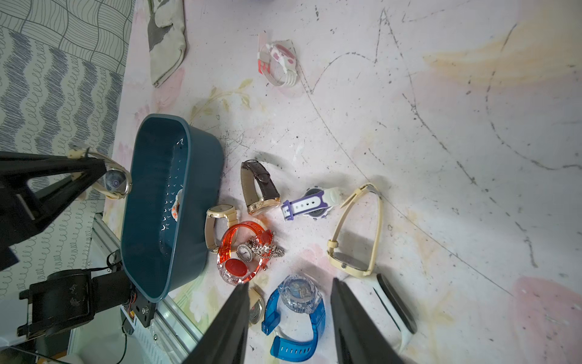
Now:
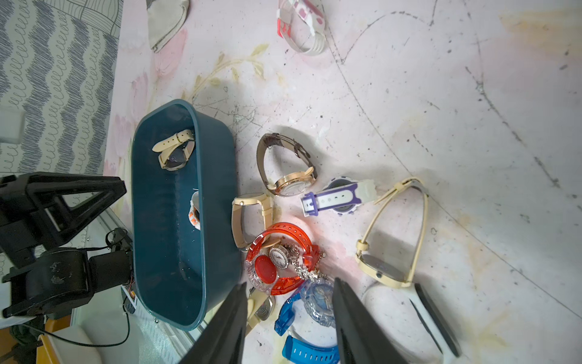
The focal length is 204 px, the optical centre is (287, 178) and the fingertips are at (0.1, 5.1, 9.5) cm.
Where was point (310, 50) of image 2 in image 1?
[285, 83]
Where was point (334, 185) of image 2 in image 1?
[308, 193]
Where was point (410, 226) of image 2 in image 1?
[371, 225]
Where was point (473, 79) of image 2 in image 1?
[409, 102]
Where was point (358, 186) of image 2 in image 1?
[325, 193]
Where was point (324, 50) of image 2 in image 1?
[297, 83]
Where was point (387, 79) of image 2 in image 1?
[346, 105]
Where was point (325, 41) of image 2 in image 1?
[297, 76]
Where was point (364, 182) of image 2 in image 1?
[330, 189]
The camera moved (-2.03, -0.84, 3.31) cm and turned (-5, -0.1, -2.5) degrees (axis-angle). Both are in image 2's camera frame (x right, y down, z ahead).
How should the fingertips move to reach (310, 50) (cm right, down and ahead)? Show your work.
In image 1: (285, 83)
Lens distortion: small
Corrected for the turn = (285, 83) rotated by (5, 0.1, 2.5) degrees = (290, 60)
Parallax in x = 290 - 310 = -20 px
Pixels from centre = 290 - 287 = 3 px
Depth = (focal length * move right - pixels from centre * move ahead) / parallax = (204 * (-2.03) - 3 * 3.31) / (-20) = (-414.12 - 9.93) / (-20) = -424.05 / (-20) = 21.2 cm
Right of the camera ≈ 2.3 cm
Down from the camera ≈ -12.3 cm
From the fingertips = (right, down, depth) - fingertips = (2.3, -12.3, 21.2) - (0.1, 5.1, 9.5) = (2.2, -17.4, 11.7) cm
If I closed now, would that point be between the fingertips? no
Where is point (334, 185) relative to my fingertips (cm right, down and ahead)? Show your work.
In image 1: (308, 193)
Lens distortion: small
Corrected for the turn = (308, 193) rotated by (5, 0.1, 2.5) degrees = (308, 176)
Parallax in x = 308 - 334 = -26 px
Pixels from centre = 308 - 287 = 21 px
Depth = (focal length * move right - pixels from centre * move ahead) / parallax = (204 * (-2.03) - 21 * 3.31) / (-26) = (-414.12 - 69.51) / (-26) = -483.63 / (-26) = 18.6 cm
Right of the camera = (x - centre x) * depth / focal length = (334 - 287) * 18.6 / 204 = 4.3 cm
Down from the camera = (y - centre y) * depth / focal length = (185 - 178) * 18.6 / 204 = 0.6 cm
From the fingertips = (right, down, depth) - fingertips = (4.3, 0.6, 18.6) - (0.1, 5.1, 9.5) = (4.2, -4.5, 9.1) cm
If I closed now, would that point be between the fingertips? no
